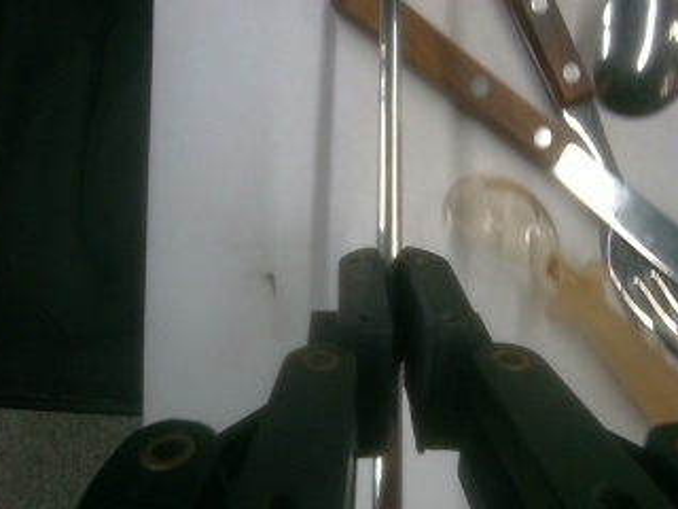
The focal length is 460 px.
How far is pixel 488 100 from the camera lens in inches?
6.15

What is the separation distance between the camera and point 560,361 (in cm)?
16.5

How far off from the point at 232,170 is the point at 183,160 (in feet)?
0.060

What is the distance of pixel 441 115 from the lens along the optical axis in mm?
167

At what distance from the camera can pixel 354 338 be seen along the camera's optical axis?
0.239ft

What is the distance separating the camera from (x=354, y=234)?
167 mm

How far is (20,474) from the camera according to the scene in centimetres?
83.8

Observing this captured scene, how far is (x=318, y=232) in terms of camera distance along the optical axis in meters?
0.168

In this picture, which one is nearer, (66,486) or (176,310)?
(176,310)

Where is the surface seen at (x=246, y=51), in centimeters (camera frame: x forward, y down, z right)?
(16.9, -7.4, -3.4)

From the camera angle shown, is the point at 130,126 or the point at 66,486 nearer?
the point at 130,126

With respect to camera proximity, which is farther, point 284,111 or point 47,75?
point 47,75

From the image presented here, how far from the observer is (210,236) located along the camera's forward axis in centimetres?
16.8

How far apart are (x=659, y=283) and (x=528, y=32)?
10.0 cm

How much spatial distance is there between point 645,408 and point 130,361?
0.279 meters

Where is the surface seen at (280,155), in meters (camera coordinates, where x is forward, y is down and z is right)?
(0.168, -0.036, -0.021)

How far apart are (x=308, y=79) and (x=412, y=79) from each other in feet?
0.124
